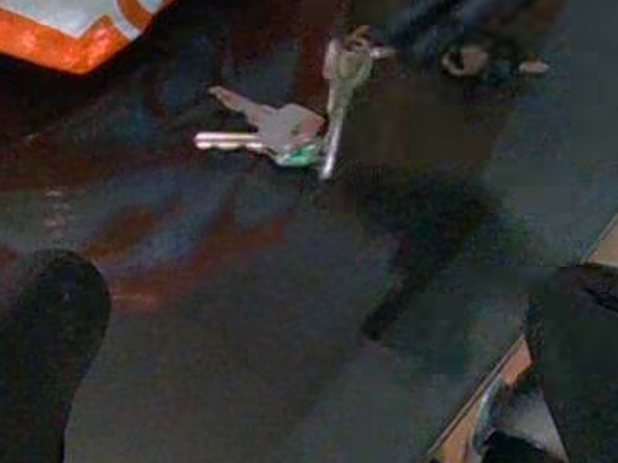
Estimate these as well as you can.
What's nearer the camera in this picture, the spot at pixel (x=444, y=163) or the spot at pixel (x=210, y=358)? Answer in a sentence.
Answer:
The spot at pixel (x=210, y=358) is closer to the camera.
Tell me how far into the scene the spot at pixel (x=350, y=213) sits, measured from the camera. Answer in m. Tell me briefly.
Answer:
0.259 metres, roughly.
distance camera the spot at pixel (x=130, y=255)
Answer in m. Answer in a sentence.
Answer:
The camera is 0.247 metres from the spot at pixel (x=130, y=255).
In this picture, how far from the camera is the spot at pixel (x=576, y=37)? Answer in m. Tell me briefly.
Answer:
Roughly 0.304 metres.
